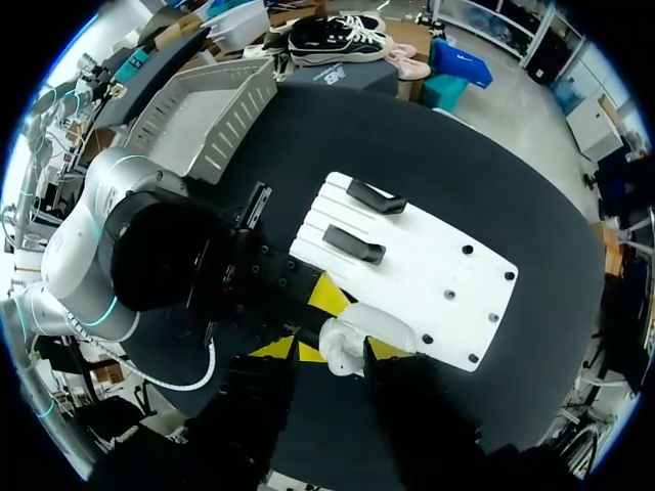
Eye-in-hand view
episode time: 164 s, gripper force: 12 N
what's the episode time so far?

The episode time is 164 s.

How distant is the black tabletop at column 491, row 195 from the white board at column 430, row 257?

14.4 cm.

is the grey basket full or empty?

The grey basket looks empty.

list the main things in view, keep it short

Robot arm, grey basket, white board, black table, shoes, boxes

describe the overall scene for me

A black table in a cluttered lab holds a white board with black fittings, with a grey basket and some shoes near the far edge. A white and black robot arm reaches in from the left, and a white object sits by the gripper in front of the camera. Shelves, boxes and other equipment fill the background.

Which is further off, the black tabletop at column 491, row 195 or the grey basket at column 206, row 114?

The grey basket.

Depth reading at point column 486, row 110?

96.4 cm.

